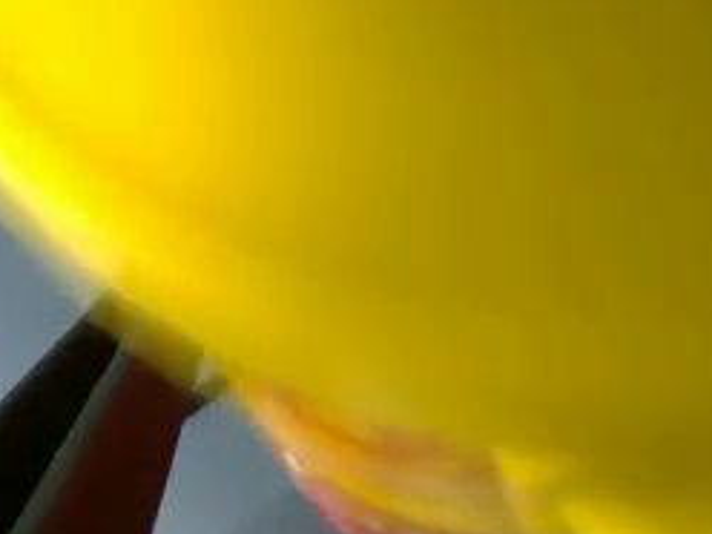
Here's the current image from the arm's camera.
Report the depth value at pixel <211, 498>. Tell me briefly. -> It's about 250 millimetres away.
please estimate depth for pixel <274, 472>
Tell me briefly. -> About 251 millimetres.
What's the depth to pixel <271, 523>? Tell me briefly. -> It's about 245 millimetres away.
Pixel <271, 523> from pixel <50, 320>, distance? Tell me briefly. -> Close to 88 millimetres.
